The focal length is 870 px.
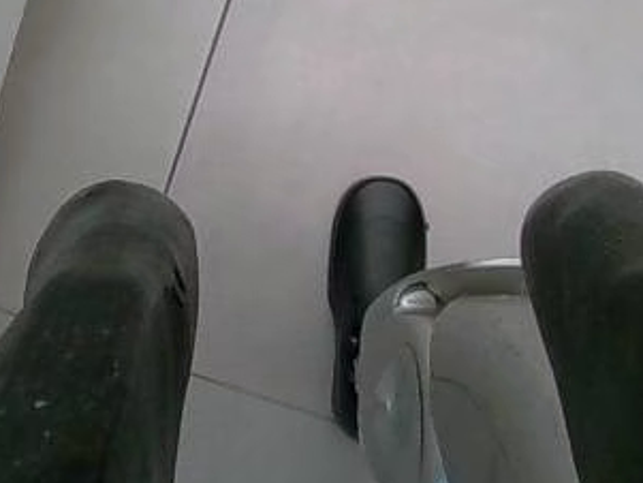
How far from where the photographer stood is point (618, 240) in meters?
0.087

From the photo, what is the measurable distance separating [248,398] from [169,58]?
266 mm

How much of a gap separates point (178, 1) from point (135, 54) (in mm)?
51

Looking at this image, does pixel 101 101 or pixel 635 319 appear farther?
pixel 101 101

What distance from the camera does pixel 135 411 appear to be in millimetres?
66

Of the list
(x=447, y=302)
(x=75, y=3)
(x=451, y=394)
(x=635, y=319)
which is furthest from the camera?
(x=75, y=3)

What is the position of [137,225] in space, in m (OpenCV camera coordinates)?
(-0.019, -0.002, 0.088)

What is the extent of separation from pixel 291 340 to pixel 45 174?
0.225m

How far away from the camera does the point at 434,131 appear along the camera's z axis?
65.2 centimetres

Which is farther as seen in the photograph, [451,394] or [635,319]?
[451,394]

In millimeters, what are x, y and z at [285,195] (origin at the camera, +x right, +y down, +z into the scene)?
(-28, -35, 658)

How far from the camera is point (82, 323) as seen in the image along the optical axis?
68mm

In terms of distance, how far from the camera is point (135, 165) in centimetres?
65.3

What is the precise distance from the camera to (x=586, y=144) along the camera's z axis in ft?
2.145

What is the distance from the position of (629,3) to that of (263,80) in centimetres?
27.9

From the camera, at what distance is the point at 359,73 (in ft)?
2.119

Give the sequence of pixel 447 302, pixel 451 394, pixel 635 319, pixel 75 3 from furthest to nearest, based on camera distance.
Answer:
pixel 75 3, pixel 447 302, pixel 451 394, pixel 635 319

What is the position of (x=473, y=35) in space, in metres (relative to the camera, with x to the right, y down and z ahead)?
(0.113, -0.154, 0.644)

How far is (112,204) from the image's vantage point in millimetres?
93

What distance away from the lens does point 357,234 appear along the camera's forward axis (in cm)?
63.5

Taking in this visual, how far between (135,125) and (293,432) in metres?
0.265

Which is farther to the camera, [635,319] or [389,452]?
[389,452]

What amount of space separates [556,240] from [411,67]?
565 millimetres
